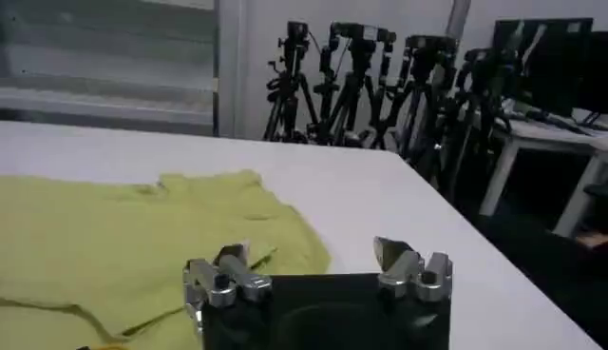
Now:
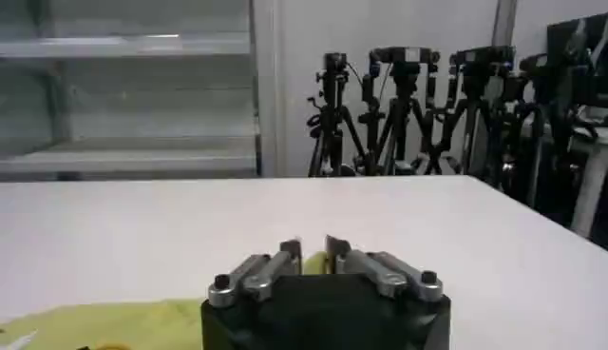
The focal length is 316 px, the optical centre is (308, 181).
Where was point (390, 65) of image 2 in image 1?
[349, 40]
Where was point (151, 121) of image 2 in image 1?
[104, 64]
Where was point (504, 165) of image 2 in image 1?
[436, 145]
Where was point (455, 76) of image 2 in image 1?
[408, 58]
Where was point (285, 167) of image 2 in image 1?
[241, 127]
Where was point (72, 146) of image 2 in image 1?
[13, 81]
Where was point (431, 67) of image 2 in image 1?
[387, 46]
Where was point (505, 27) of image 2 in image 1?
[460, 17]
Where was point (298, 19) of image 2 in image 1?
out of view
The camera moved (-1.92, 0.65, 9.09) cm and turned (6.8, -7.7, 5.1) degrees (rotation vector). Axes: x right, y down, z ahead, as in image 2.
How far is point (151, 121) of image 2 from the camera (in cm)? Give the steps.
Same point in image 1: (104, 64)
Lens distortion: small
Without the rotation = (104, 64) rotated by (-6.8, 7.7, -5.1) degrees = (158, 126)
Disparity in x = 158 - 151 = 7 px, too small to triangulate
Depth by eye ≈ 137.3 cm
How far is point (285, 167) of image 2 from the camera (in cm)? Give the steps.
Same point in image 1: (241, 127)
Lens distortion: small
Without the rotation = (241, 127) rotated by (-6.8, 7.7, -5.1) degrees = (282, 170)
Disparity in x = 282 - 285 = -3 px, too small to triangulate
Depth by eye ≈ 159.8 cm
